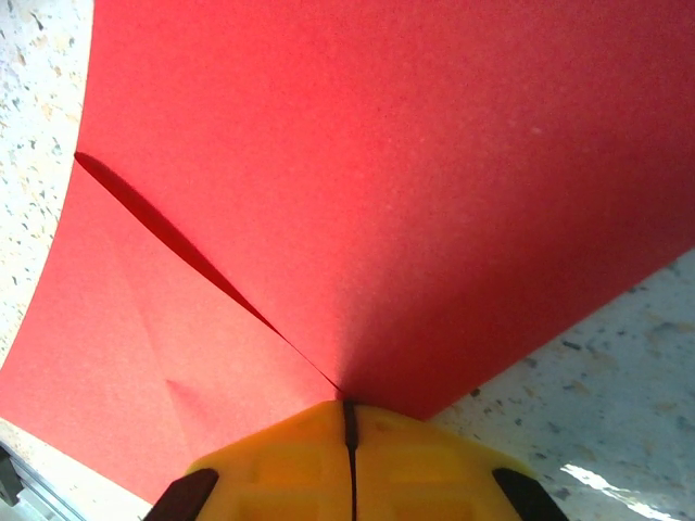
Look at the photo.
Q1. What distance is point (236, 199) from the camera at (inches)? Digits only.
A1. 3.1

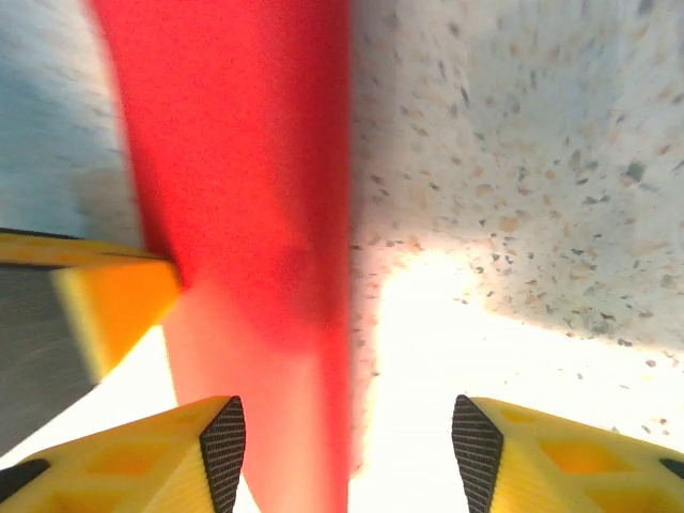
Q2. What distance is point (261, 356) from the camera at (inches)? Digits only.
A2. 5.6

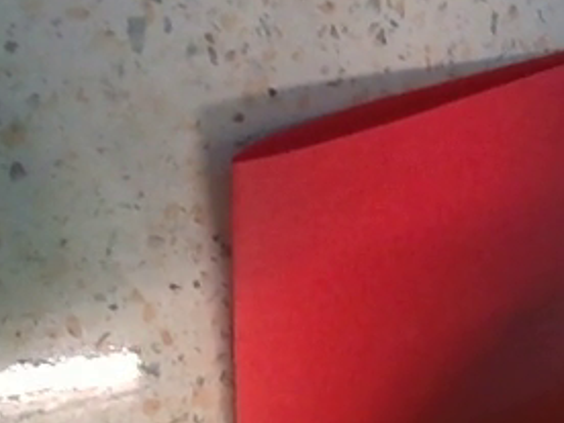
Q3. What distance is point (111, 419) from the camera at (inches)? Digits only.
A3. 4.6

